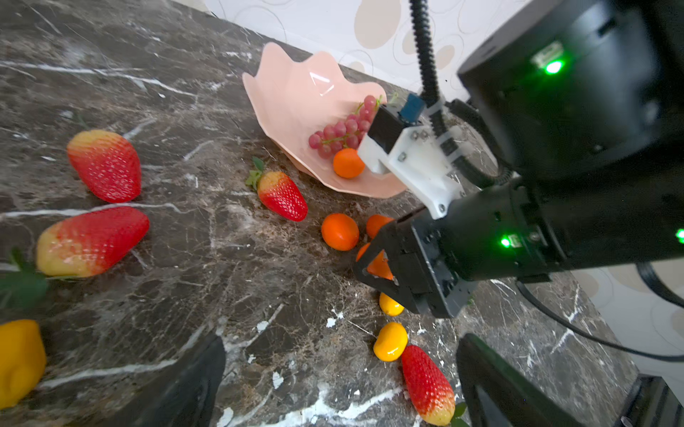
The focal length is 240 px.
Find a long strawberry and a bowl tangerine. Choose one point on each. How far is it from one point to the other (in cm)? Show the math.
Long strawberry: at (93, 240), depth ≈ 15.5 cm
Bowl tangerine: at (347, 163), depth ≈ 31.3 cm
Gap across the image ≈ 18.7 cm
Depth gap = 31.3 - 15.5 = 15.8 cm
Total distance = √(gap across the image² + depth gap²) = √(18.7² + 15.8²) = 24.5 cm
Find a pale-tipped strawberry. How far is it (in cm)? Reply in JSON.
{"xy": [105, 164], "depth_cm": 18.5}
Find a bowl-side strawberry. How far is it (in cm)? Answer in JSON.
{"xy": [283, 196], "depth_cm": 24.6}
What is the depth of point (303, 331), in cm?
21.4
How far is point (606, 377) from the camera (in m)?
0.39
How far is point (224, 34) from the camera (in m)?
0.39
